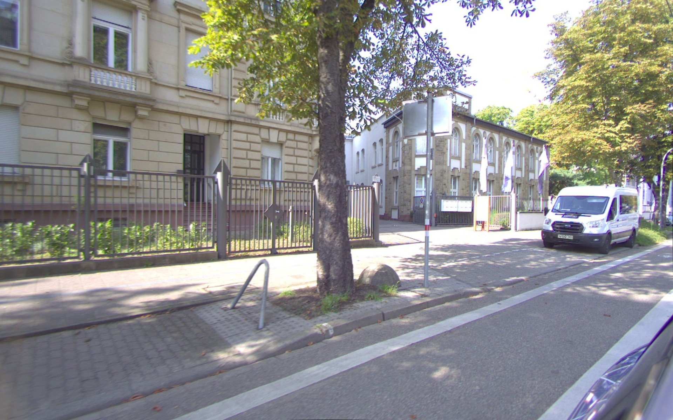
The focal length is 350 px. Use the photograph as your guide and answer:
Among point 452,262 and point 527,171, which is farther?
point 527,171

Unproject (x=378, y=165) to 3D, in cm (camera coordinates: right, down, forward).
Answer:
(424, -359, 3182)

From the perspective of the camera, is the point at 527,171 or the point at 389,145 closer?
the point at 389,145

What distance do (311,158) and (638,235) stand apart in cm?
1468

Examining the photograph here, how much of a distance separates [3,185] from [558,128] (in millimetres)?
22817

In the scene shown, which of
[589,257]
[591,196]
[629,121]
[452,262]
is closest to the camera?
[452,262]

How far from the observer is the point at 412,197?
2538 cm

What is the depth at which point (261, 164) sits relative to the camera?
16.4 meters

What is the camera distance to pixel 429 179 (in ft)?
84.3

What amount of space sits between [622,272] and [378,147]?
24.5 metres

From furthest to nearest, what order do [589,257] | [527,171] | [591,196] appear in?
[527,171] > [591,196] > [589,257]

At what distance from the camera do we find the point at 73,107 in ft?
37.4

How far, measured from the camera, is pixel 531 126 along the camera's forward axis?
148ft

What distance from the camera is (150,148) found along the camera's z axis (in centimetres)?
1280

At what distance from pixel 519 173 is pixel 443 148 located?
1289 cm

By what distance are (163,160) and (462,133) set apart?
69.4 feet

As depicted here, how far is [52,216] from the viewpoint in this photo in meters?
11.0

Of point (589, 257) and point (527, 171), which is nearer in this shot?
point (589, 257)

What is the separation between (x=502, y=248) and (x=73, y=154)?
48.2ft

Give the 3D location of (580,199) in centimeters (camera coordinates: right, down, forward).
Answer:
(1000, -24, 1400)

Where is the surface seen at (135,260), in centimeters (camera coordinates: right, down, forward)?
(-407, 109, 723)

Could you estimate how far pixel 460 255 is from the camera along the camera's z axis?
10.3 meters

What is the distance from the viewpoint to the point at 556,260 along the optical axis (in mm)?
10093
